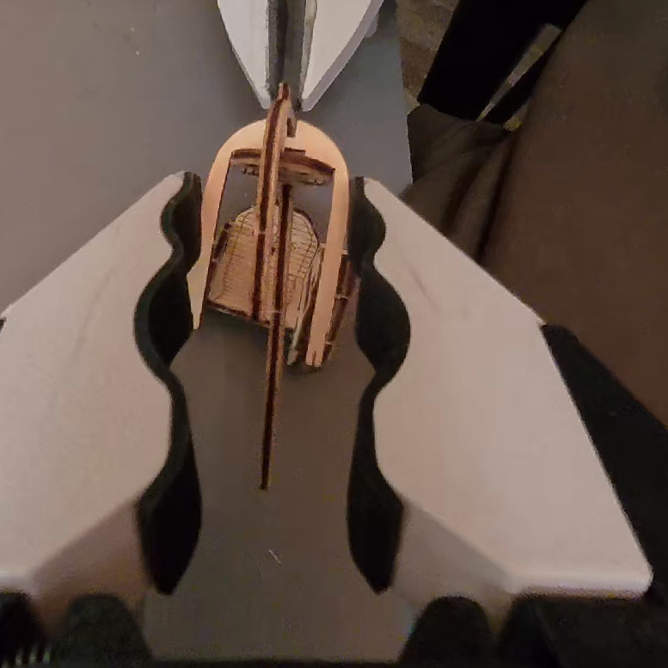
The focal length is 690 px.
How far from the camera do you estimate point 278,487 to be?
8.22 inches

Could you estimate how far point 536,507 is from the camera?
0.243ft

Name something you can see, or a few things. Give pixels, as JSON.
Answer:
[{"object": "small arched wooden subassembly", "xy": [318, 225]}]

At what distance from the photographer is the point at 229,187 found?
249mm

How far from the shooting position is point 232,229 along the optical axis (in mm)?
207

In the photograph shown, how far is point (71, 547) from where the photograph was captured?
0.07 meters
